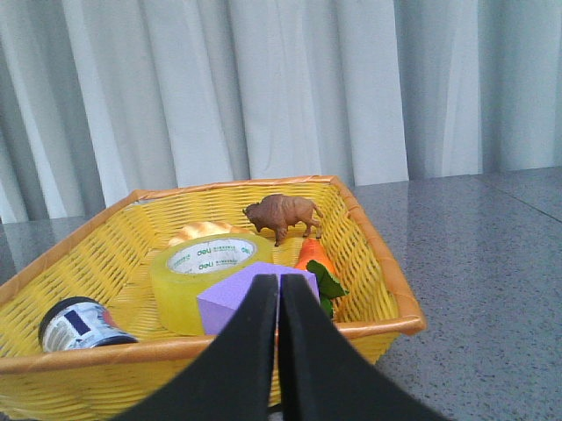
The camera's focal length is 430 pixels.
1. Compute the depth difference, the point at (353,219) minus the point at (514,326). (Unit: inches)
2.8
2. Please tell me whether the point at (18,190) or the point at (442,239) is farther from the camera.
point at (18,190)
3. Is the point at (292,189) less than 30 in from the camera?
yes
4. nearer the camera? the point at (422,300) or the point at (547,205)
point at (422,300)
5. Not the pixel distance, the real one: how far is the point at (442,239) from the point at (353,219)? (Unit: inches)
5.1
